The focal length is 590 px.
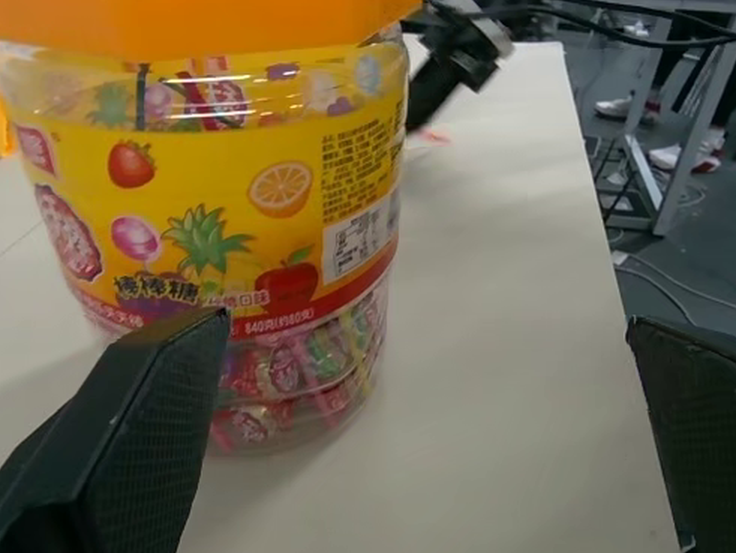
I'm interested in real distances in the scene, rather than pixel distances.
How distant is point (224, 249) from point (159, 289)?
2.2 cm

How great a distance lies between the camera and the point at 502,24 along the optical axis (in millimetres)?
386

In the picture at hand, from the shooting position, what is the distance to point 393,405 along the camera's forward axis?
233 mm

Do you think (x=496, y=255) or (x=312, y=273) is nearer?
(x=312, y=273)

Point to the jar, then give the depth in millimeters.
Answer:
[204, 201], 145 millimeters

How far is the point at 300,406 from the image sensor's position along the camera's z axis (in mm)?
202

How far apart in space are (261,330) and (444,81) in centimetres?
28.1

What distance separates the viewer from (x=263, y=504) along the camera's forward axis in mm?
200

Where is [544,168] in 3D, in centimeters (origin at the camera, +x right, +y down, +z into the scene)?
(12.0, -7.4, 40.2)

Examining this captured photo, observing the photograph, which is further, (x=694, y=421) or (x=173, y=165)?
(x=173, y=165)

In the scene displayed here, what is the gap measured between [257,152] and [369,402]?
0.125 meters

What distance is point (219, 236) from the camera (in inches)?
5.95

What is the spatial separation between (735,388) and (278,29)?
0.364 feet

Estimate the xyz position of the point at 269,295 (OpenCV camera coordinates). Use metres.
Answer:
(-0.027, 0.005, 0.165)

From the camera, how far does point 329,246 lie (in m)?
0.166

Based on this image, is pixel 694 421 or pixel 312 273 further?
pixel 312 273

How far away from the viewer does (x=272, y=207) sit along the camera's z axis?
0.151m

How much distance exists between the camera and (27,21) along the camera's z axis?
5.02 inches
